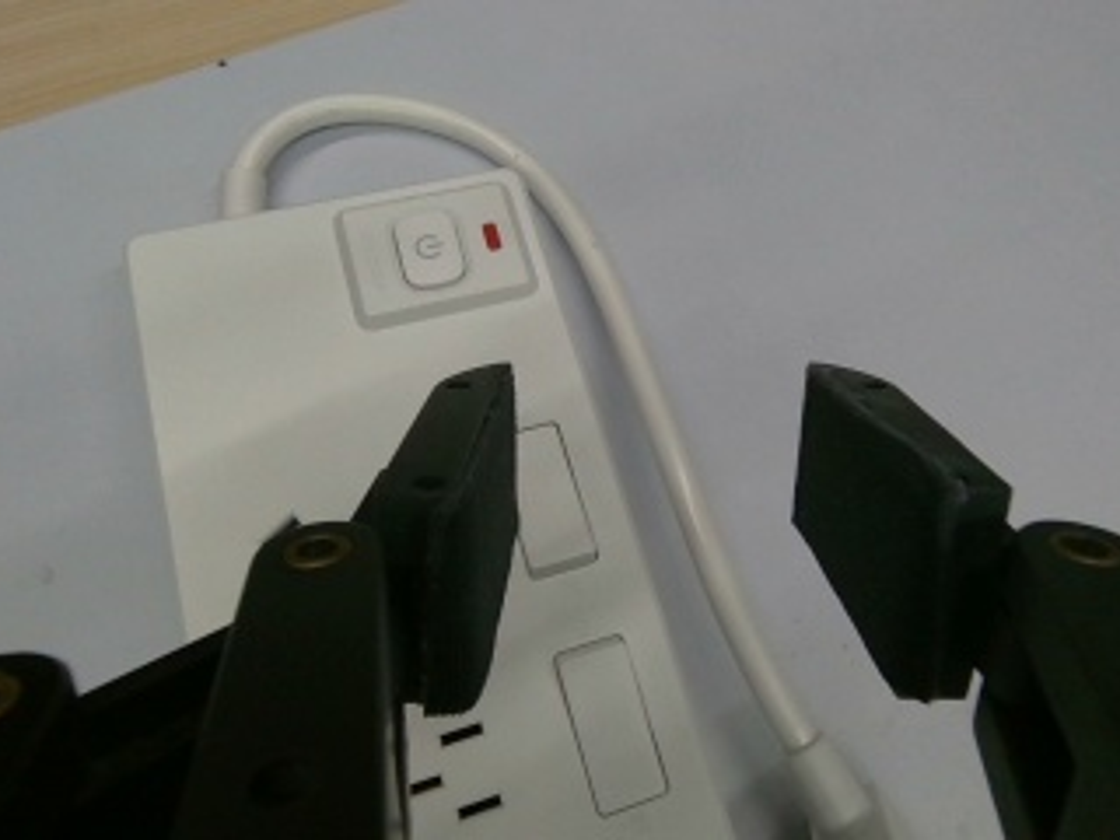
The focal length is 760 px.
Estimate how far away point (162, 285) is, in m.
0.155
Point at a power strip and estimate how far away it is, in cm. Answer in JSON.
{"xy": [316, 306], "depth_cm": 15.7}
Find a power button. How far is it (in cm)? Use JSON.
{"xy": [425, 236], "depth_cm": 16.3}
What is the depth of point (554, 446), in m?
0.154
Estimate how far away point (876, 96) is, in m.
0.225
